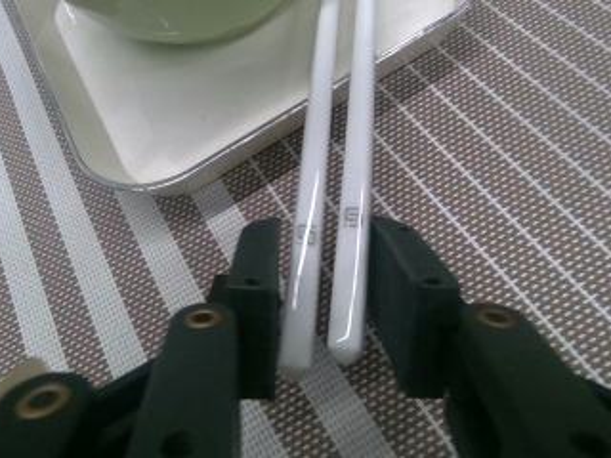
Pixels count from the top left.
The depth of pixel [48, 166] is 6 in.
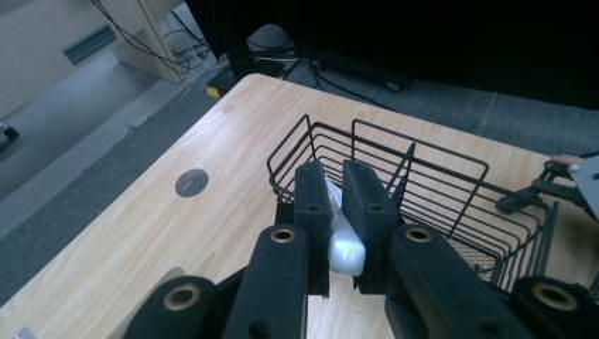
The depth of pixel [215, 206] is 16 in.
